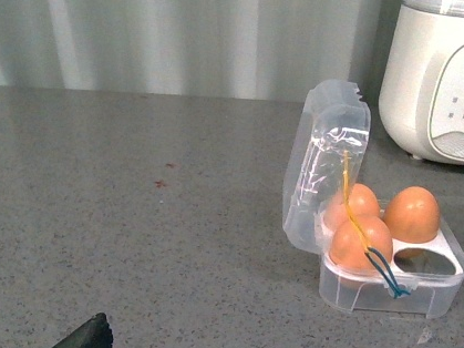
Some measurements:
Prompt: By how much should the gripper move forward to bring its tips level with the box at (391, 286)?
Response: 15.2 centimeters

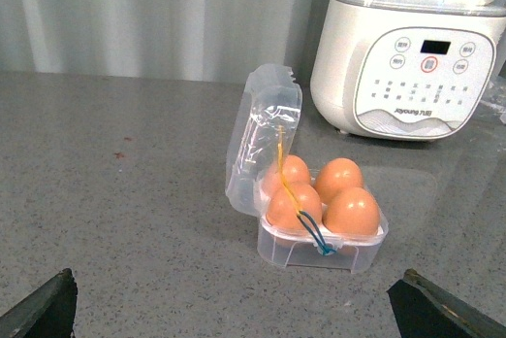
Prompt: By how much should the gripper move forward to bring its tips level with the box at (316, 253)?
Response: 16.0 centimeters

